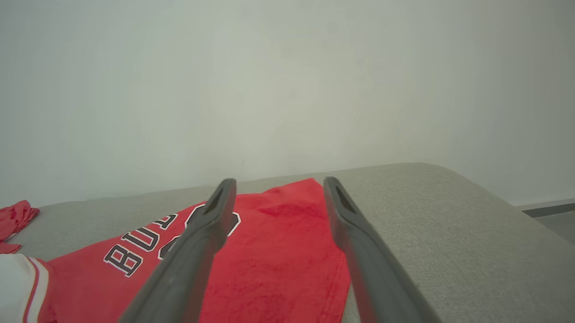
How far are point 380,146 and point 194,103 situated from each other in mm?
531

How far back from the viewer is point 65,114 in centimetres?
59.6

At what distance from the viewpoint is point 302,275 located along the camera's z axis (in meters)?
0.236

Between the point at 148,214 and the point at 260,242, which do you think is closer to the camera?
the point at 260,242

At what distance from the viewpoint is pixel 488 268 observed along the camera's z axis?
228mm

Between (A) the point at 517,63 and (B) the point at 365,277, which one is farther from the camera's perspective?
(A) the point at 517,63

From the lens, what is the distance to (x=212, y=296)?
0.219 metres

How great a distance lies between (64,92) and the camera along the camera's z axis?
573 millimetres

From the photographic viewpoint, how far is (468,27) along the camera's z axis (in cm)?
51.2

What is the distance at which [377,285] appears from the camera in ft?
0.204

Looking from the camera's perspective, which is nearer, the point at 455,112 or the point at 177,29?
the point at 177,29

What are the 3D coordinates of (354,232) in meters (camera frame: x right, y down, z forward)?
(0.024, 0.020, 0.080)

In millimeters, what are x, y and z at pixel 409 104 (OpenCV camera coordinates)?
(325, -199, 583)

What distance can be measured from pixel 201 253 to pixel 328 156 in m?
0.592

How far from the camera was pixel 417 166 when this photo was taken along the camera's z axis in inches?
19.60

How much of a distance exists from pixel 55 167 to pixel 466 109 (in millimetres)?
1234

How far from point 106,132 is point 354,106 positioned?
2.313 feet
